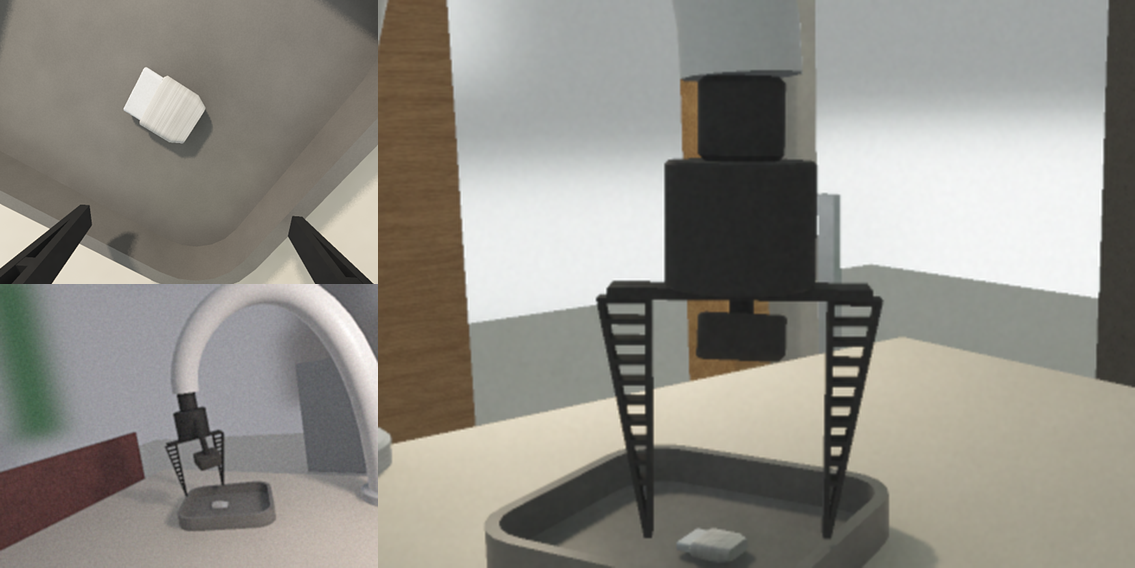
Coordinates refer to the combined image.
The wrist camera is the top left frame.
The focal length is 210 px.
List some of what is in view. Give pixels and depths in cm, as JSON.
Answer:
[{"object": "tray", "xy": [254, 139], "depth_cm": 10.8}, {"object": "plug", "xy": [165, 106], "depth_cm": 9.6}]

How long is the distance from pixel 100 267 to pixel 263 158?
0.445 ft

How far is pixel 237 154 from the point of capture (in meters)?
0.111

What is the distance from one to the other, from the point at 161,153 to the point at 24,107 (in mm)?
78

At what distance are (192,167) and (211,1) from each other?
0.079m

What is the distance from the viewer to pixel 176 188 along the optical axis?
119 mm

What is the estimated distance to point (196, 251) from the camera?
12.8cm

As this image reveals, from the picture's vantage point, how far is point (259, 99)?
10.1cm

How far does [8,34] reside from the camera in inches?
3.91

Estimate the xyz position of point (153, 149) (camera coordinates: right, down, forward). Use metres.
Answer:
(-0.019, 0.004, 0.113)

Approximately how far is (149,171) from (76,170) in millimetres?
43

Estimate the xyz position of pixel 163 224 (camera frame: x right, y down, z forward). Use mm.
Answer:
(-15, 51, 128)

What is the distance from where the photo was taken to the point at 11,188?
0.340ft

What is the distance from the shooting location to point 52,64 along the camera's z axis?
0.102 meters

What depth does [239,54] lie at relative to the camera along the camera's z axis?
0.096 meters
